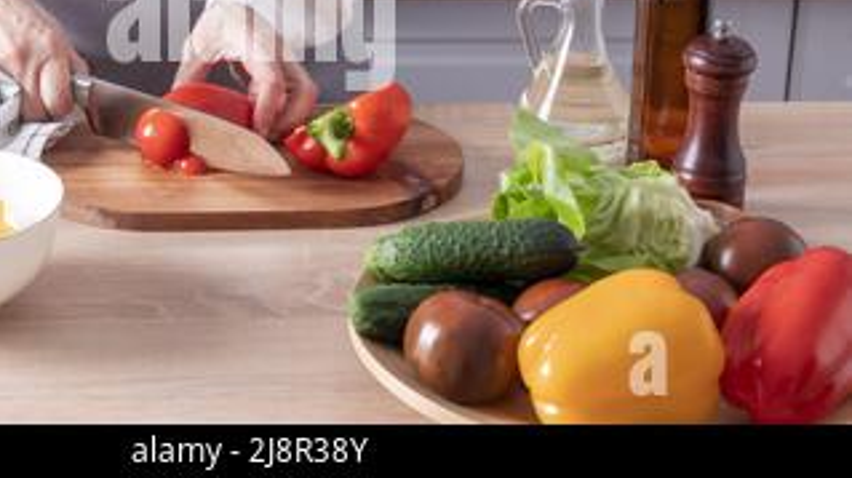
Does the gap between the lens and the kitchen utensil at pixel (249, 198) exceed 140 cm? yes
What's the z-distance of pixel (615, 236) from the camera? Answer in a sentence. The z-distance from the camera to pixel (615, 236) is 233 cm.
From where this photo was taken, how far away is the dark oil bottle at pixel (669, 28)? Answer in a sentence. From where the picture was taken, the dark oil bottle at pixel (669, 28) is about 255 cm away.
